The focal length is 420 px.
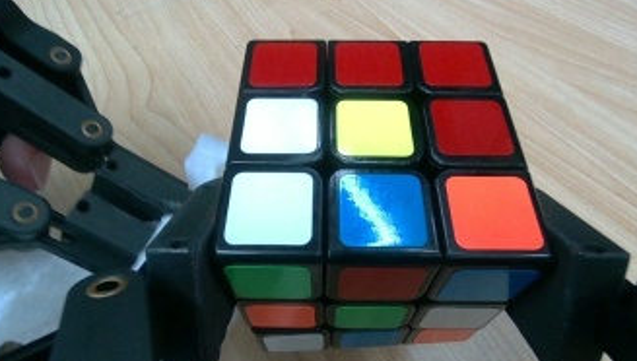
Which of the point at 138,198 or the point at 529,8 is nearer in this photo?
the point at 138,198

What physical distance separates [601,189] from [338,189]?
0.180 metres

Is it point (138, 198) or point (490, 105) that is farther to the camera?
point (138, 198)

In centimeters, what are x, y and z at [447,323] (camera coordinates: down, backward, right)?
(3.0, -8.9, 2.8)

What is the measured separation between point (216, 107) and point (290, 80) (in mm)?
175

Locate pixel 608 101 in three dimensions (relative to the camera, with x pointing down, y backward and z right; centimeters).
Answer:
(-4.4, -23.3, 16.2)

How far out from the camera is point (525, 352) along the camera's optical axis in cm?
14.9

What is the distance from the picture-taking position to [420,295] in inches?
3.04

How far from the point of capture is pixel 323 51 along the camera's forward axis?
8.3cm

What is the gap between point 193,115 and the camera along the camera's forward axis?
0.240 m

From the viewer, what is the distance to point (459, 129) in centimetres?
7.4

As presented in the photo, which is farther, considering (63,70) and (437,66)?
(63,70)

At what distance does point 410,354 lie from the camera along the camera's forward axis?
151mm

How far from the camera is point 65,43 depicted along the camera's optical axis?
0.114 m

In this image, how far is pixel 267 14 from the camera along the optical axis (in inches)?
12.11

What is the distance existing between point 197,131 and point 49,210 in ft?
0.456

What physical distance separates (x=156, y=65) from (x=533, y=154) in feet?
0.753

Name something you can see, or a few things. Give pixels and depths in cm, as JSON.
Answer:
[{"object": "cube", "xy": [375, 196], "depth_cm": 6.9}]
